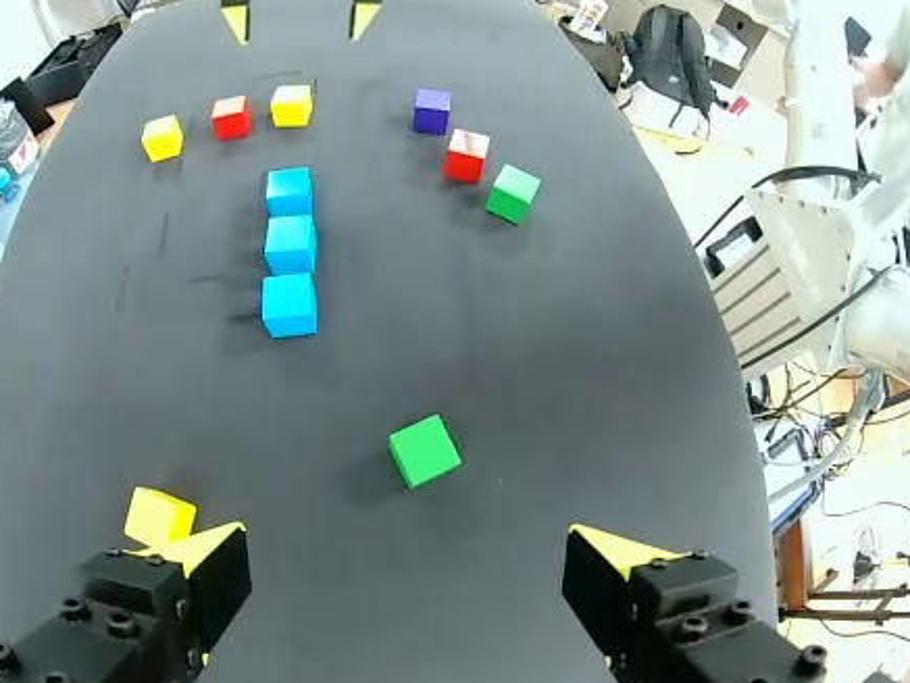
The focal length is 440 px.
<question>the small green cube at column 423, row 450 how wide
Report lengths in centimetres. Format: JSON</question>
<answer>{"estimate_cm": 3.1}</answer>
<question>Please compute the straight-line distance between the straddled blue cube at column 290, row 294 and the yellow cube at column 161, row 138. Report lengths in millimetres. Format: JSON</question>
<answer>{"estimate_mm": 232}</answer>
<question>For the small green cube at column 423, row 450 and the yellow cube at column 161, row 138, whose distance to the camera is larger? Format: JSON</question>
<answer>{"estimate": "yellow cube"}</answer>
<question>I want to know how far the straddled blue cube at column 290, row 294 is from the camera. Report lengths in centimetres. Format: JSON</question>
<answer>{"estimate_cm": 25.9}</answer>
